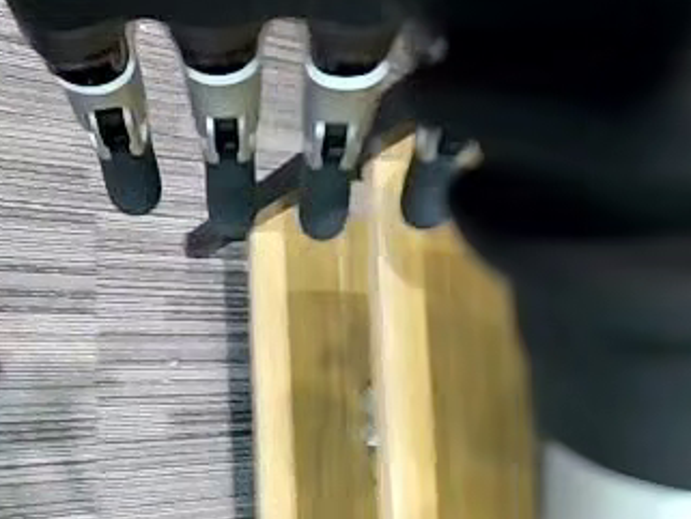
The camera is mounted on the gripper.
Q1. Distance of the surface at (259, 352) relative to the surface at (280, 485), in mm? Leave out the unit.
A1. 121

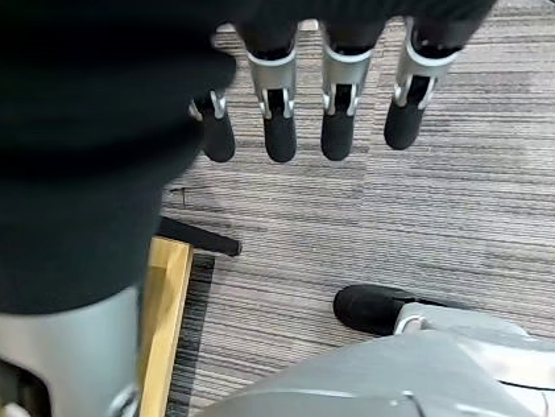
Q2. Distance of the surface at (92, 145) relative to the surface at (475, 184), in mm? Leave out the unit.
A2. 605

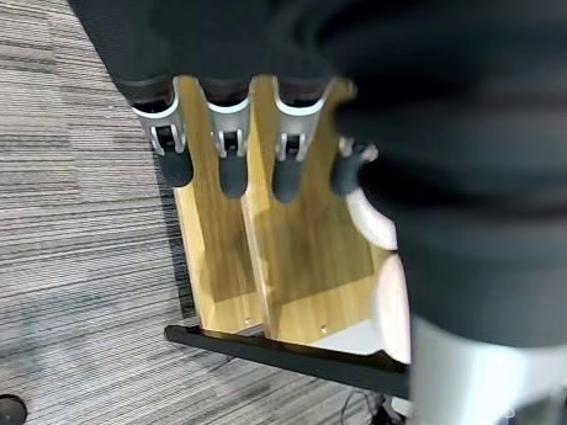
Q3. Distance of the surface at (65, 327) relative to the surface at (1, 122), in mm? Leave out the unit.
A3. 316

